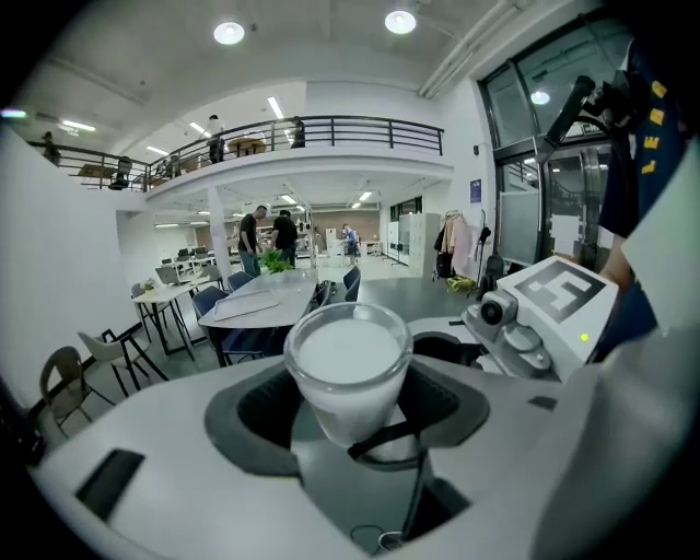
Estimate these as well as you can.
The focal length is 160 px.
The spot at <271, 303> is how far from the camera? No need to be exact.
The depth is 0.96 m.

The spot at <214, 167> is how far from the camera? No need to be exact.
The depth is 2.52 m.

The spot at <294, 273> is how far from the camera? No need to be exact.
The depth is 1.67 m.

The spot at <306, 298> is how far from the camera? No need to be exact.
The depth is 1.06 m.

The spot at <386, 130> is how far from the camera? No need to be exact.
The depth is 3.01 m.

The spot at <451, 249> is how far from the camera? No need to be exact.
The depth is 3.05 m.

